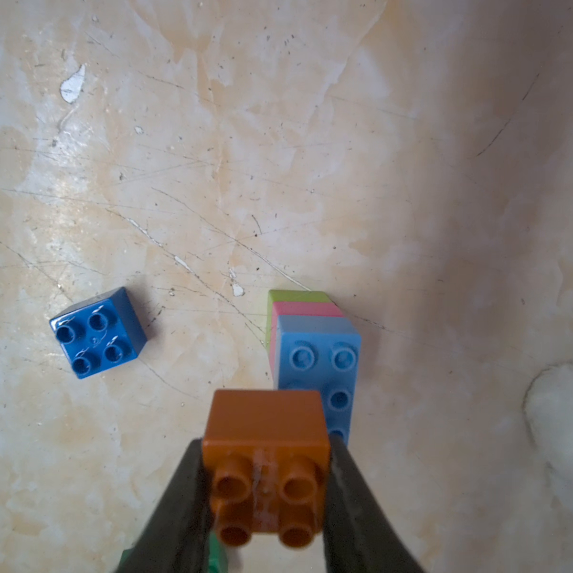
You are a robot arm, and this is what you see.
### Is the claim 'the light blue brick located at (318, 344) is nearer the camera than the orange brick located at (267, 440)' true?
No.

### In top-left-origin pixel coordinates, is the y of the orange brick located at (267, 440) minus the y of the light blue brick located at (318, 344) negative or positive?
Positive.

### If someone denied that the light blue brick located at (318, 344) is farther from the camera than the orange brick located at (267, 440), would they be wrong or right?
Wrong.

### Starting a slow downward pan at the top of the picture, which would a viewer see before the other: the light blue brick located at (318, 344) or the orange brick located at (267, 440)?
The light blue brick.

